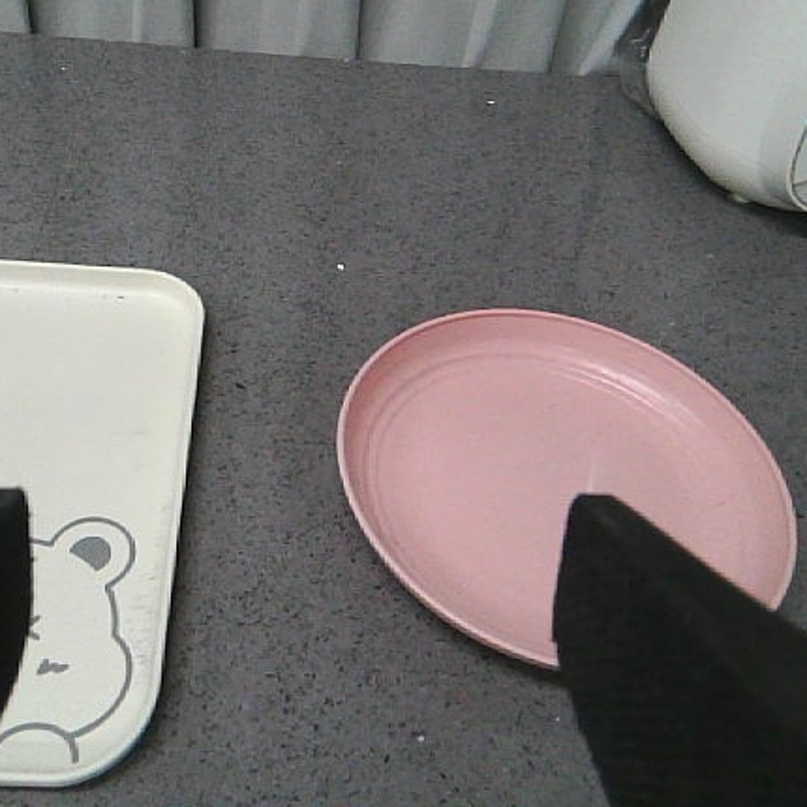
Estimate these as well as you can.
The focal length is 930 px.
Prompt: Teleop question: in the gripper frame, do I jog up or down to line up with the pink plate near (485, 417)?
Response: down

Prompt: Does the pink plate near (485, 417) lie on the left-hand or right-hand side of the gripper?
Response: right

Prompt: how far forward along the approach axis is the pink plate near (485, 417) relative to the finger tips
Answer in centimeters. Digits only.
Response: 30.3

